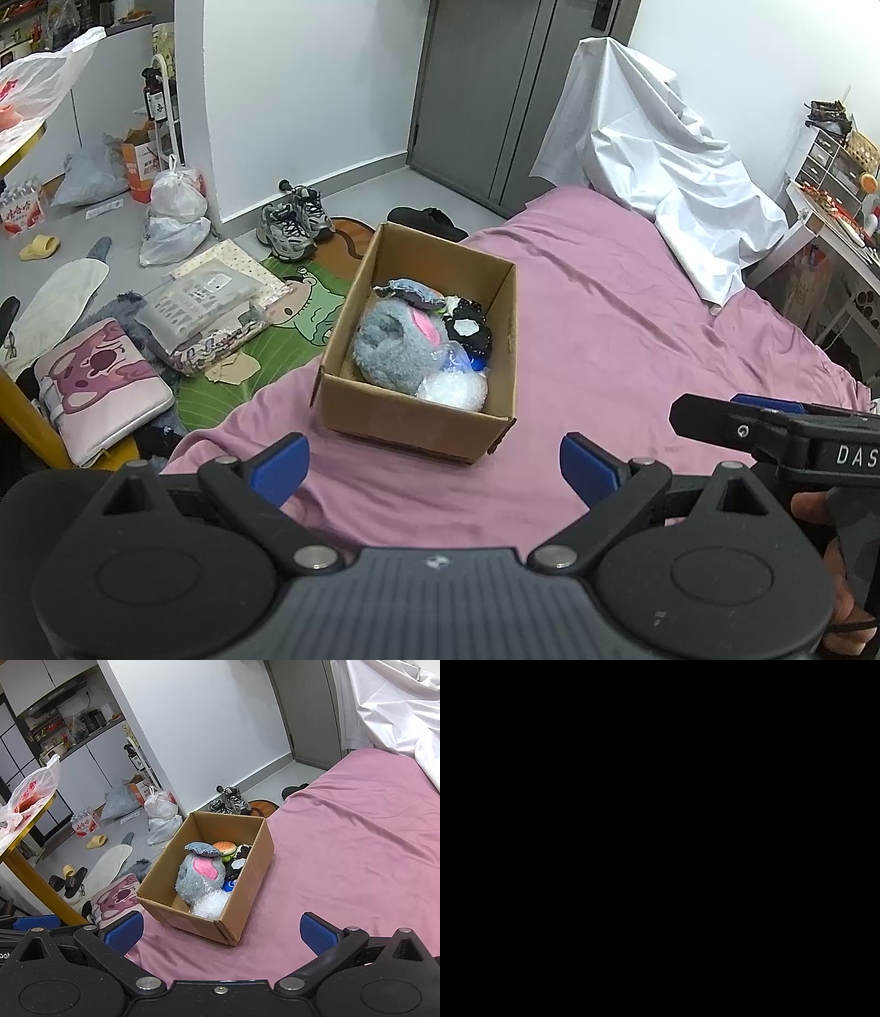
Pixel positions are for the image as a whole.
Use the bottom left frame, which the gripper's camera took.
**What's the straight distance from the plush at (199, 879) over to the spot at (138, 723)? I need it in centimeters. Return JSON.**
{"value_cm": 105.8}

**distance camera the box at (247, 874)
I need it in centimeters. Return JSON.**
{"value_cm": 33.5}

**please estimate depth for the spot at (138, 723)
I need it in centimeters. Return JSON.**
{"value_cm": 110.5}

**Does the camera see the spot at (215, 802) at a greater distance than the plush at (199, 879)? Return JSON.**
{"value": true}

**Work out whether the spot at (416, 951) or the spot at (260, 667) is the more distant one. Return JSON.**
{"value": "spot at (260, 667)"}

**I need to know which of the spot at (404, 805) and the spot at (156, 759) is farther from the camera. Return JSON.**
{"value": "spot at (156, 759)"}

